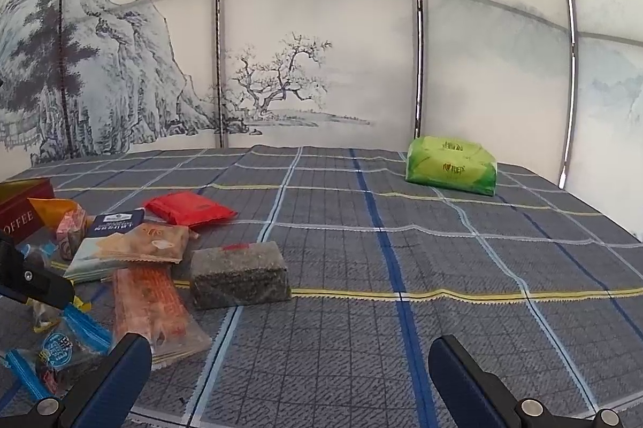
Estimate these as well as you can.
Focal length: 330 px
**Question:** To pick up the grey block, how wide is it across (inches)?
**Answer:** Approx. 1.4 in.

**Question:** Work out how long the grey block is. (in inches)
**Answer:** Approx. 2.3 in.

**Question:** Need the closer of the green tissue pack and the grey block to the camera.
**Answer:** The grey block.

